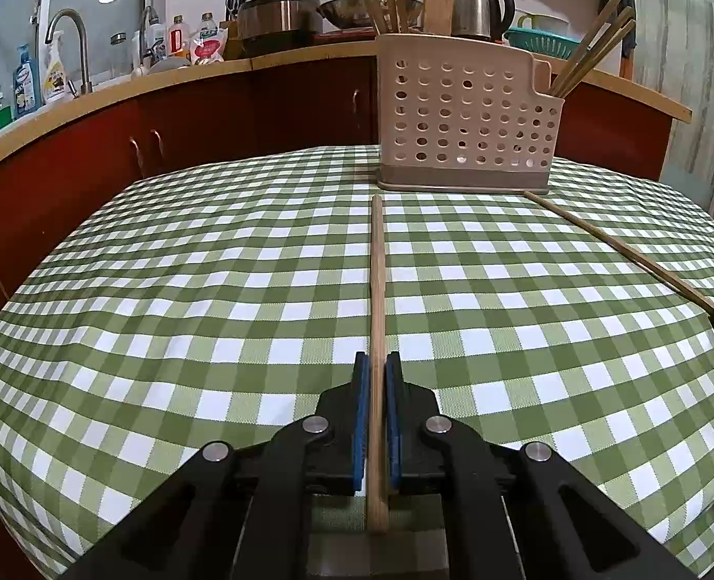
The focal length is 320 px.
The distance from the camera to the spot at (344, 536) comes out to 7.8 cm.
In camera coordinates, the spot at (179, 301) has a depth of 17.0 cm.
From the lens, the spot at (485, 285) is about 17.1 cm away.
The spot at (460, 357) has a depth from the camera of 13.3 cm.
